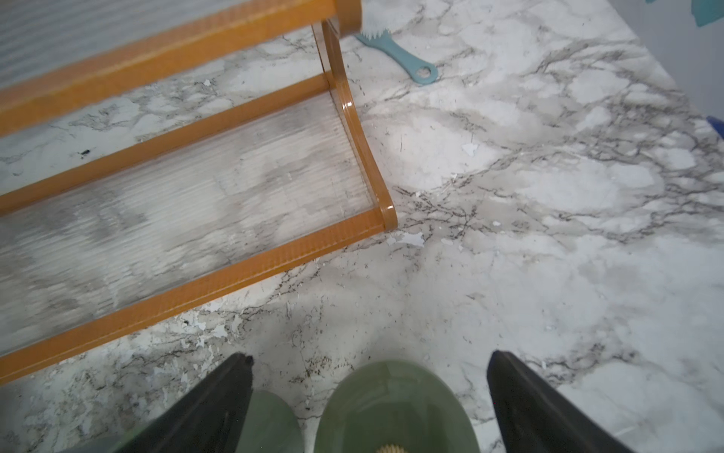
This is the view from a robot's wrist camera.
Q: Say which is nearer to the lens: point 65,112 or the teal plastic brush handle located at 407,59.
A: point 65,112
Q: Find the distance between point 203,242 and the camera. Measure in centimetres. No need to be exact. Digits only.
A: 24
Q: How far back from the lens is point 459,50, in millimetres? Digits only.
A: 302
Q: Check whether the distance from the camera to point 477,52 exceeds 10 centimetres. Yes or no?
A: Yes.
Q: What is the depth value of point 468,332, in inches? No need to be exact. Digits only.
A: 8
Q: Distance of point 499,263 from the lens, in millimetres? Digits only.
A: 208
